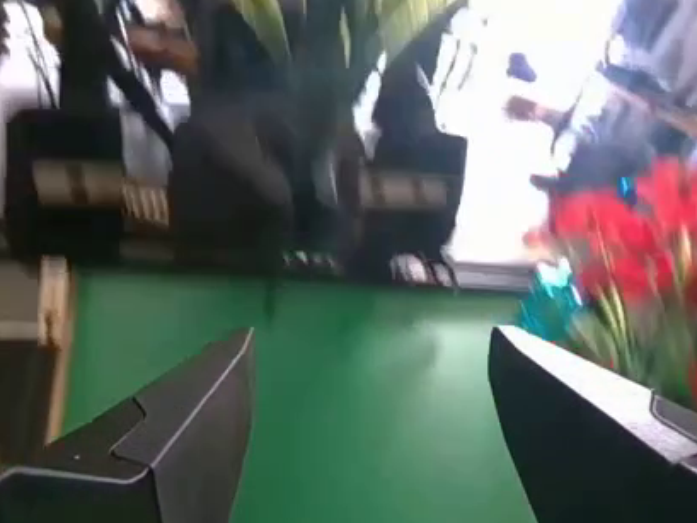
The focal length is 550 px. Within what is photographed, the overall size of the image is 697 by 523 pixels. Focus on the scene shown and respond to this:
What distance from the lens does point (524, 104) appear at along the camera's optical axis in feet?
14.090

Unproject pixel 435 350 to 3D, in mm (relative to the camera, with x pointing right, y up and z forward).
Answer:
(100, -103, 648)

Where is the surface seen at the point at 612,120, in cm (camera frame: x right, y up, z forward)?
(177.3, 95.1, 376.0)

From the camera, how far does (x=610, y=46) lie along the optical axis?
396.2cm

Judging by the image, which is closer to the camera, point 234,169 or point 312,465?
point 234,169

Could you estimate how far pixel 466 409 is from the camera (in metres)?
0.573

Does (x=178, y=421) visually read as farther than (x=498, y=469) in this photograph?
No

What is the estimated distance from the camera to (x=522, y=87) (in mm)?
4286

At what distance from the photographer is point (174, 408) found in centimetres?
7.0

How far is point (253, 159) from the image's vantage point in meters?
0.198

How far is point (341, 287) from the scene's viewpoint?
2.300 feet

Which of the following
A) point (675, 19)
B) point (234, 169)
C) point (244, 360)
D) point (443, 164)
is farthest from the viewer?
point (675, 19)

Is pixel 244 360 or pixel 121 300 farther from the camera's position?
pixel 121 300

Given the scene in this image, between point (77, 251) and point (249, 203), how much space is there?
86mm

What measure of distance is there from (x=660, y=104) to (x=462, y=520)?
391.3 cm

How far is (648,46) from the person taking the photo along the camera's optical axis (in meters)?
3.828

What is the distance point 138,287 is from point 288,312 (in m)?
0.162

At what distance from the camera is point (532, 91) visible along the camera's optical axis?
4266mm

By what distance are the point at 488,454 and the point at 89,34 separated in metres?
0.517

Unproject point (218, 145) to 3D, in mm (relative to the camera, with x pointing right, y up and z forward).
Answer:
(-48, 43, 203)

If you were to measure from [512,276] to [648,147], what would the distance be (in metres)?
3.362

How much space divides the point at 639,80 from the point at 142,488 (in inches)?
175.83

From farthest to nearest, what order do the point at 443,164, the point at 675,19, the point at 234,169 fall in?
the point at 675,19 > the point at 443,164 > the point at 234,169
